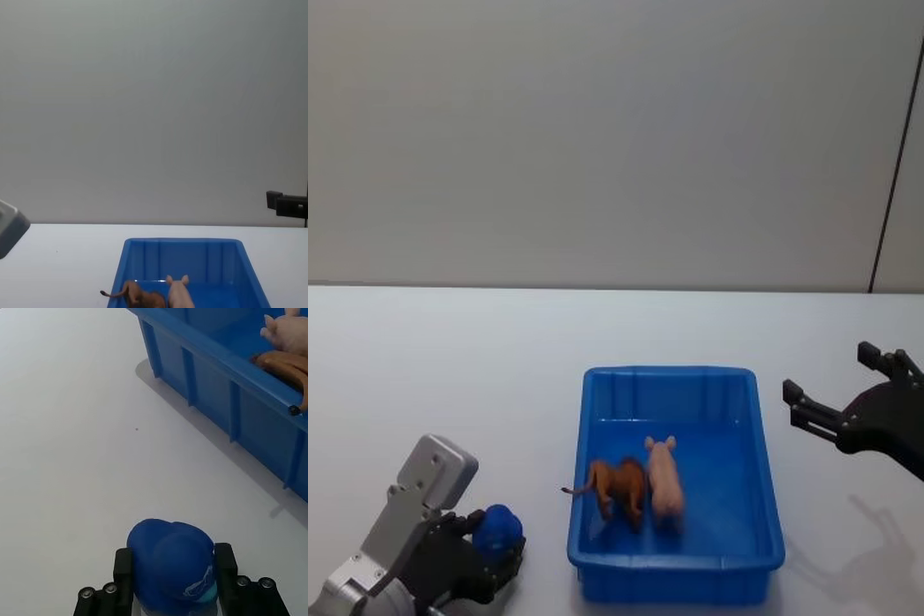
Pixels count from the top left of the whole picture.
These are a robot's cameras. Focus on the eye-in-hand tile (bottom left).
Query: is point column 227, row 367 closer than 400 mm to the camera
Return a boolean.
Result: true
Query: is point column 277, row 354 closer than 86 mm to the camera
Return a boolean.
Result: false
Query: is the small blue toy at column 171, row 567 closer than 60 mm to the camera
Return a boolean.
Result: false
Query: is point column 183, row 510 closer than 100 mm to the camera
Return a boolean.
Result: false
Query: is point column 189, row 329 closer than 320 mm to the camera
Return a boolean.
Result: true
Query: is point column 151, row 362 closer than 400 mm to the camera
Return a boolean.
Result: true
